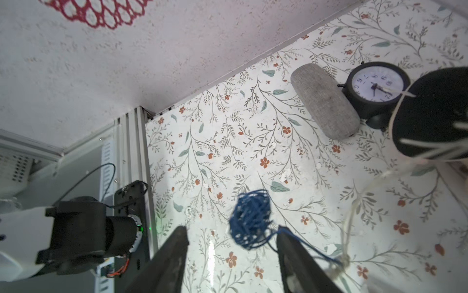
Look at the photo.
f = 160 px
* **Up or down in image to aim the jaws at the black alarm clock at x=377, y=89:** up
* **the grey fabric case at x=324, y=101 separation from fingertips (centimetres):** 28
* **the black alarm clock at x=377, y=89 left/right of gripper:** right
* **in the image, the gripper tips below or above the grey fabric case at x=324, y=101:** below
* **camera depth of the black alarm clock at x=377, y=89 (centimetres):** 27
